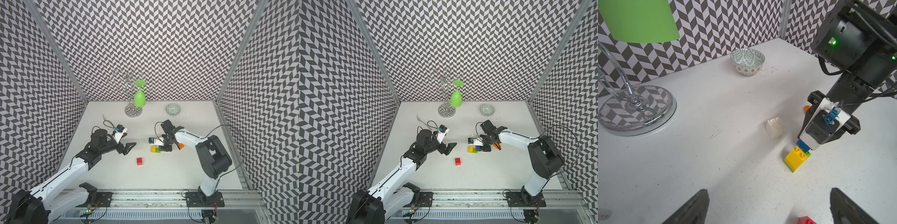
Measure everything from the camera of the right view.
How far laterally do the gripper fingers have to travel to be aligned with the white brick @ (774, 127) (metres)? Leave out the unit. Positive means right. +0.030
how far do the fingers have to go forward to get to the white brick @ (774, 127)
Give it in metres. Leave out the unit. 0.186
